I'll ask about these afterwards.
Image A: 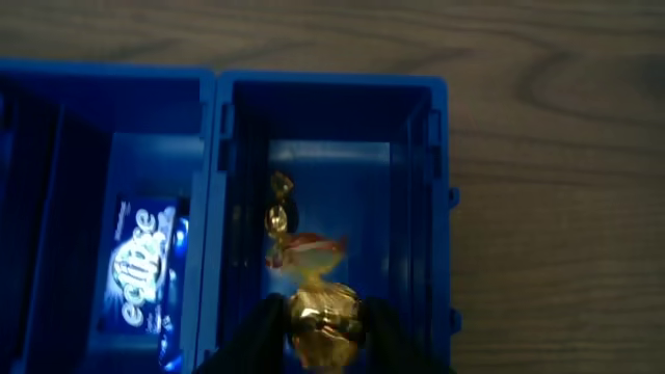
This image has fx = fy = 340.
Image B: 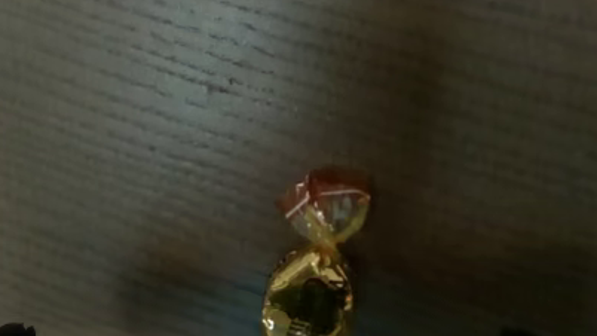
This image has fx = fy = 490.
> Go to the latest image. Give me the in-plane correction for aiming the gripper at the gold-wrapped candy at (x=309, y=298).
8 millimetres to the right and 1 millimetre up, then it's aligned.
